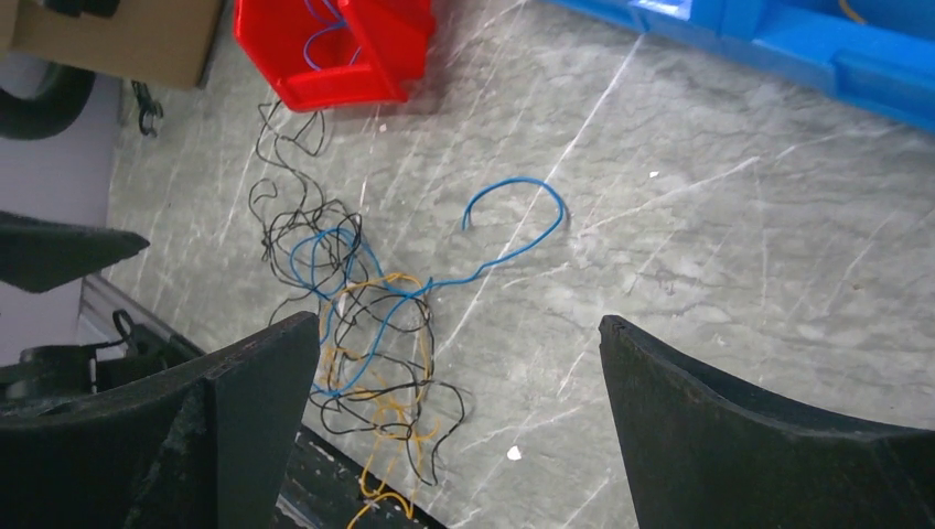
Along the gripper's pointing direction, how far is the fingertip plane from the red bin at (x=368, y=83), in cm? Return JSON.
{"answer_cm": 20.7}
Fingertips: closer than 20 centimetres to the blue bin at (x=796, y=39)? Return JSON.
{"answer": true}
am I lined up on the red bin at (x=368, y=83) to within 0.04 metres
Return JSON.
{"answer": false}
